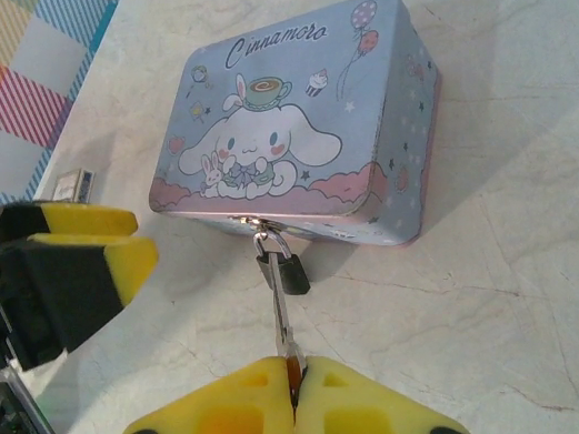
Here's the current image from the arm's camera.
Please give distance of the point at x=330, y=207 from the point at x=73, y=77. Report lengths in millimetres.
Around 638 millimetres.

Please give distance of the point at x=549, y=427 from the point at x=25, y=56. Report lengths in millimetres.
Around 749 millimetres.

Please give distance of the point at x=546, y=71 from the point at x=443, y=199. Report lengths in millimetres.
Around 90 millimetres.

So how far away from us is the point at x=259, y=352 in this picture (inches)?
Around 12.1 inches.

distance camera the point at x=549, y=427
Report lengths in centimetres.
Around 19.8 centimetres.

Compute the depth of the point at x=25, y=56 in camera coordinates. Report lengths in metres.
Around 0.635 metres.

